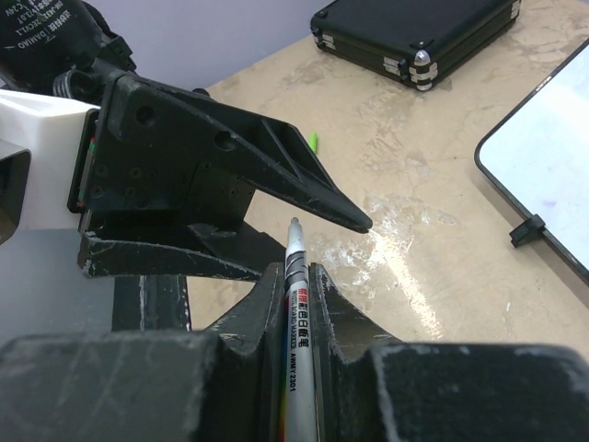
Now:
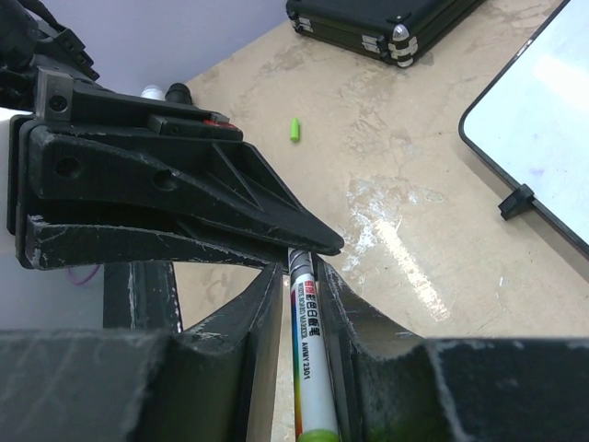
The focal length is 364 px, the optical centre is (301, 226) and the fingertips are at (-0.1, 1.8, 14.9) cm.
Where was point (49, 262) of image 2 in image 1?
[96, 272]
